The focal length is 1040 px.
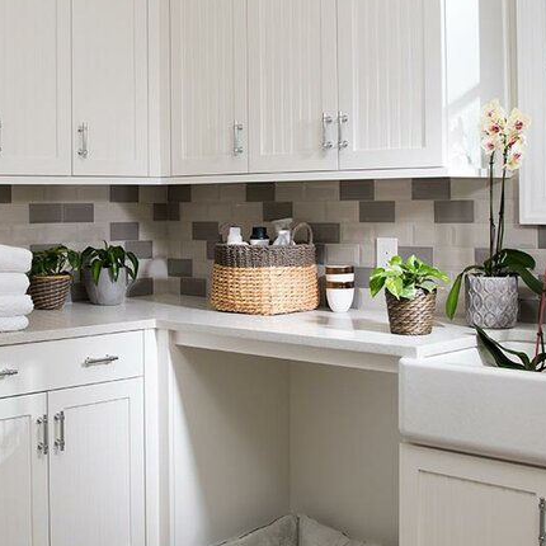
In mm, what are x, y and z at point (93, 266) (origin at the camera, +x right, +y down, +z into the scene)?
(-622, -24, 3584)

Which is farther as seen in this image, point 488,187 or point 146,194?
point 146,194

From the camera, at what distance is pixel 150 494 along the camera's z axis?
3372mm

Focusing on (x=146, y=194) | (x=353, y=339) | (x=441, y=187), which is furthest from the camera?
(x=146, y=194)

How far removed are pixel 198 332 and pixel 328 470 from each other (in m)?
0.81

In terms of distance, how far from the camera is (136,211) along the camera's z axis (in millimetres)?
4002

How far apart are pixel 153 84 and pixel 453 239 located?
120cm

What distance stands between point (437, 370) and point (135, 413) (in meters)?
1.13

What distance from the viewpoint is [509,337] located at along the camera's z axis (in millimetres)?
2976

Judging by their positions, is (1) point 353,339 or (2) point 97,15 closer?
(1) point 353,339

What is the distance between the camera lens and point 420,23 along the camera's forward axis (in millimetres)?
2929

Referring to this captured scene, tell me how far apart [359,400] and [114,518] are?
0.91 meters

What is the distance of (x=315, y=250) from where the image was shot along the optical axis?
3581mm

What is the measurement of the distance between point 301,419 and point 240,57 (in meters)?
1.31

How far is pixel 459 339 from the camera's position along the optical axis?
9.28 ft

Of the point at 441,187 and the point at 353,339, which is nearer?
the point at 353,339

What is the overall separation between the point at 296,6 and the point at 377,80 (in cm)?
40

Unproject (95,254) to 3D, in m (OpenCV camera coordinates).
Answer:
(-0.62, -0.06, 3.64)

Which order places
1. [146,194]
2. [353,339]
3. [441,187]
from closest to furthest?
[353,339] < [441,187] < [146,194]

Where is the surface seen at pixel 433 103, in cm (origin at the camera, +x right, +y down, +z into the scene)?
(45, -47, 291)

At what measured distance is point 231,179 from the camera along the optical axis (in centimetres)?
347

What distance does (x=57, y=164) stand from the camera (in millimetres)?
3377

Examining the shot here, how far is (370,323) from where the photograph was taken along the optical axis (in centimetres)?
314
